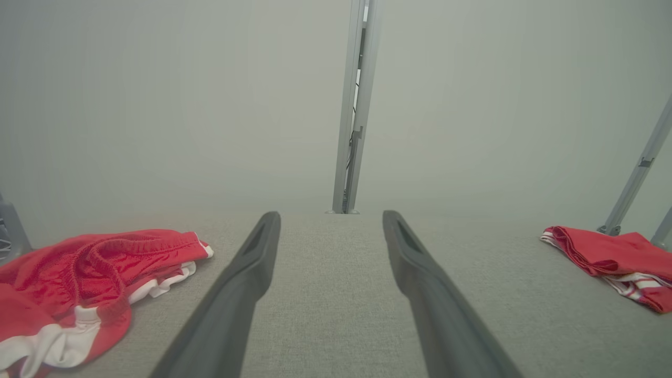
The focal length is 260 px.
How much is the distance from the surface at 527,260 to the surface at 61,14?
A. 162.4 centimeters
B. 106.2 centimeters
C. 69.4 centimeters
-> B
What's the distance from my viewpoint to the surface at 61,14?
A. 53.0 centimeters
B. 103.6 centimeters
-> A
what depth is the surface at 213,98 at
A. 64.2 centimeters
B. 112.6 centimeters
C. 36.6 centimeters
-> A
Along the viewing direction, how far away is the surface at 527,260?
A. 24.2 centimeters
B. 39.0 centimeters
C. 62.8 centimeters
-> B
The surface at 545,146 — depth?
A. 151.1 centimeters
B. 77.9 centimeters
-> B
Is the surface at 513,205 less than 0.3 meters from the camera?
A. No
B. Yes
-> A
